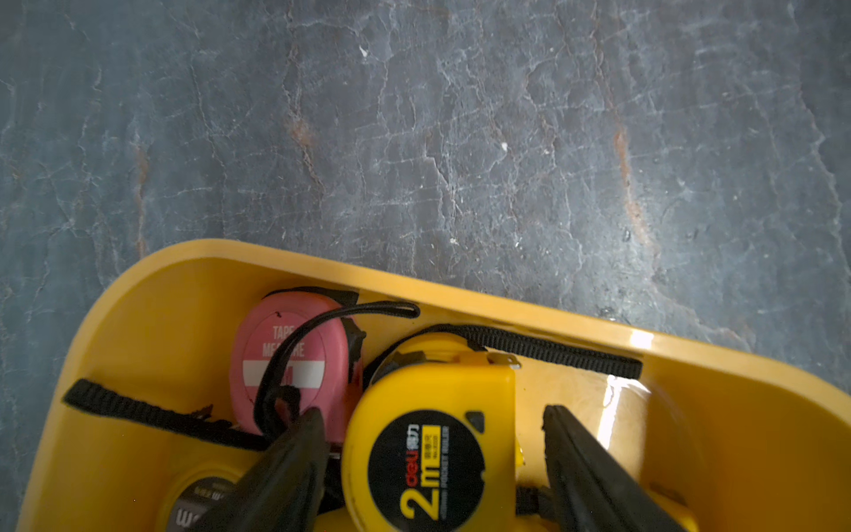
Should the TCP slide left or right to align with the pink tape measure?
Left, no doubt.
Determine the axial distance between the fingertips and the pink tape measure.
0.026 metres ahead.
